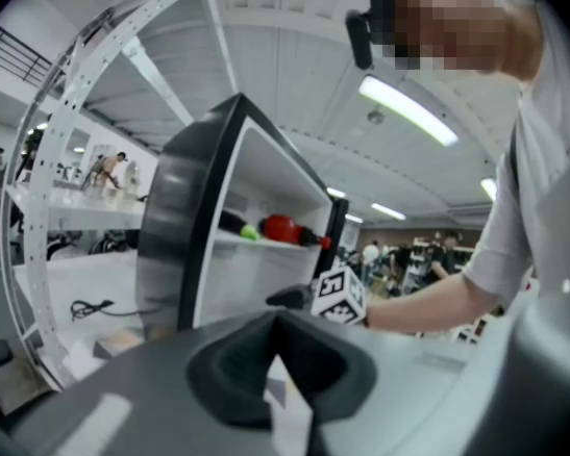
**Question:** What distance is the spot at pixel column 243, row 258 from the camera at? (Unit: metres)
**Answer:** 0.509 metres

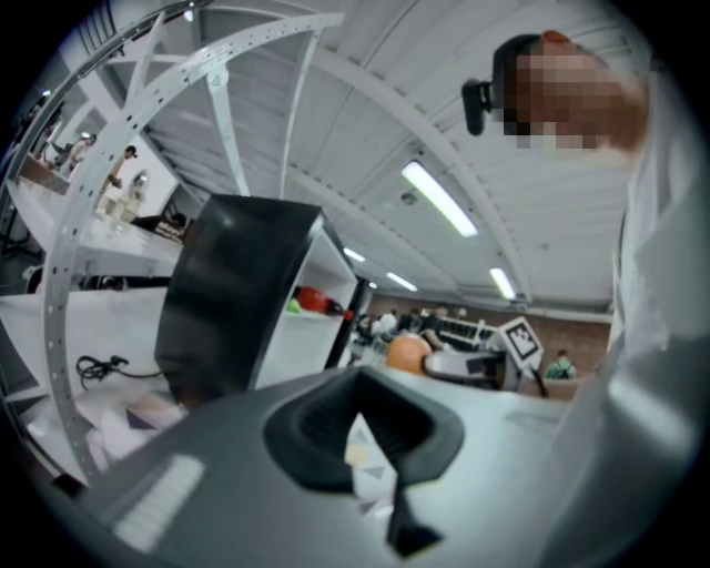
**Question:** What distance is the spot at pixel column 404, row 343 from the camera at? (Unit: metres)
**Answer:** 0.222 metres

